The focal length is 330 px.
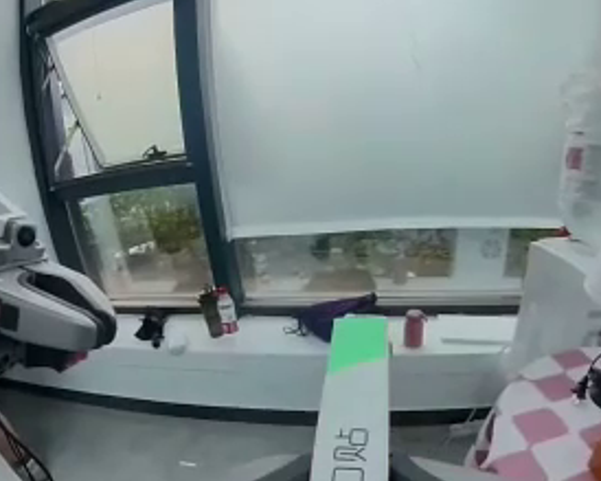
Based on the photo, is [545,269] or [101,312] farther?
[545,269]

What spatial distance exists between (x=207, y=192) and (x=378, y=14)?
95.0 centimetres

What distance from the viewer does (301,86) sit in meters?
1.276

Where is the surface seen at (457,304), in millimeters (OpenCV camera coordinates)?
(696, 271, 1342)

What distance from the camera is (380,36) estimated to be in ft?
3.808

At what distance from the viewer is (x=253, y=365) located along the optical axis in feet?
4.172

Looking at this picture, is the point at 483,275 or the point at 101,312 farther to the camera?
the point at 483,275

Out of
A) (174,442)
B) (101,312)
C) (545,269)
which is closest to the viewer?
(101,312)

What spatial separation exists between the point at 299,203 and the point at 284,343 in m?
0.585

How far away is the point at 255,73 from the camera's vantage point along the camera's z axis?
51.14 inches

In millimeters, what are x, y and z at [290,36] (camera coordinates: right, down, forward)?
(-58, -791, 1231)

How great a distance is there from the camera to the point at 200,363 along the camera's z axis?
132.4cm

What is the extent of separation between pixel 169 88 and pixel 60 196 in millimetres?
794

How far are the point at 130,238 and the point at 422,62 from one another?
158.4cm

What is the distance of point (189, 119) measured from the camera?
130.8 cm

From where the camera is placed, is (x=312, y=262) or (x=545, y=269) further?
(x=312, y=262)

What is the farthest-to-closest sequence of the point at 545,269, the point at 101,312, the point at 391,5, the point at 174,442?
the point at 174,442 → the point at 391,5 → the point at 545,269 → the point at 101,312

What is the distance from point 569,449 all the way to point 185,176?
4.990 ft

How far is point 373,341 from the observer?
0.114 m

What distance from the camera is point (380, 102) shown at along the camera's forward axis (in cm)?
122.7

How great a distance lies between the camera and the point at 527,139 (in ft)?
3.715

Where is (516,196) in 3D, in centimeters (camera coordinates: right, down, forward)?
(88.3, -21.3, 120.6)

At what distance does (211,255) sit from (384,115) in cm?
91.4
